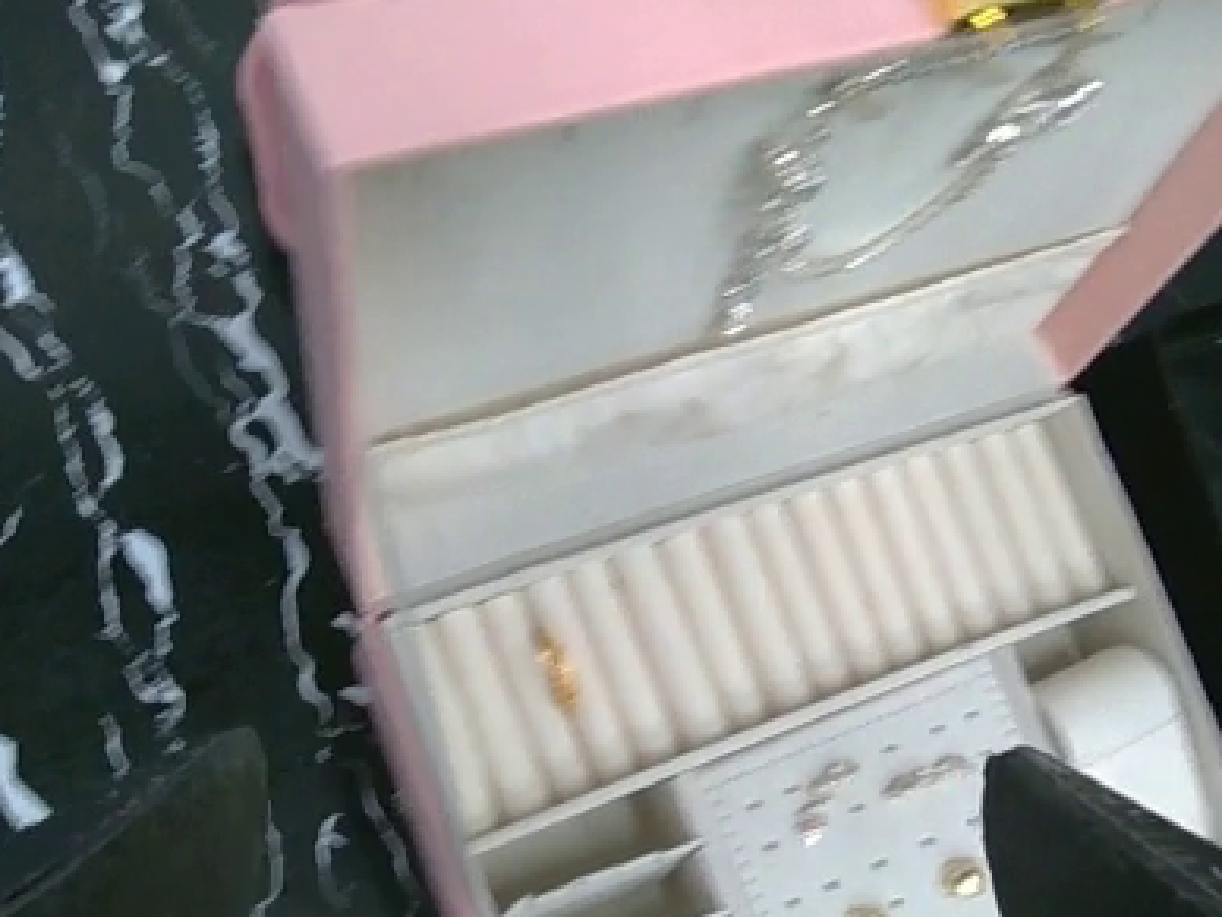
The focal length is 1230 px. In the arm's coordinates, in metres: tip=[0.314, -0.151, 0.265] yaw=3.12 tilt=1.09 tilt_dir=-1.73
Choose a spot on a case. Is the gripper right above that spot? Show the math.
Case: pixel (581, 99)
Going straight down, the gripper lands at: (451, 818)
Offset right in the image ~ -0.008 m, after correcting for the viewing angle (in raw pixels, the point is right of the landing spot)
Offset up in the image ~ 0.094 m
Image right, in the arm's axes = (cos(yaw), sin(yaw)) = (cos(3.12), sin(3.12)) = (-1.000, 0.022)
Image up, in the arm's axes = (-sin(yaw), cos(yaw)) = (-0.022, -1.000)
Move = offset right * image right + offset up * image up = -0.008 * (-1.000, 0.022) + 0.094 * (-0.022, -1.000) = (0.006, -0.094) m
Target = tip + move = (0.314, -0.151) + (0.006, -0.094) = (0.320, -0.245) m
Distance to move = sqrt(0.006**2 + (-0.094)**2) = 0.094 m
Lined up (within 0.02 m)? 0.094 >= 0.02, so no
